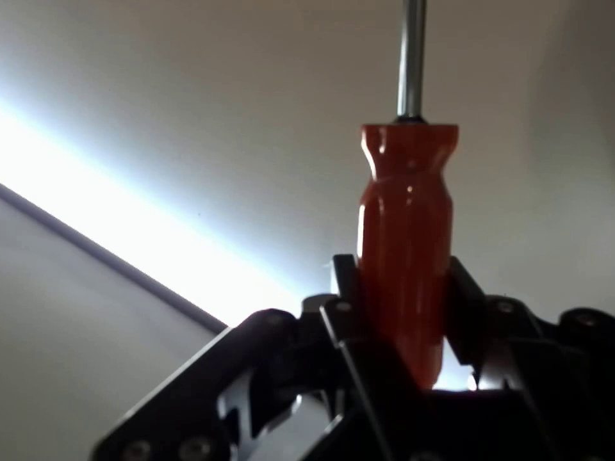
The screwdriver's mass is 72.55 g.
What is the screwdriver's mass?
The screwdriver's mass is 72.55 g.
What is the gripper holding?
A screwdriver with a red handle.
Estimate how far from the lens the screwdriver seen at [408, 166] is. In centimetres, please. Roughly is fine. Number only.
14
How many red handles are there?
There is one red handle.
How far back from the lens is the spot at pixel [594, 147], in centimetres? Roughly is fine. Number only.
33
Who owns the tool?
Can't tell from the photo.
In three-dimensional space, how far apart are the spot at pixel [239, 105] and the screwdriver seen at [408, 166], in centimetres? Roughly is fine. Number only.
29
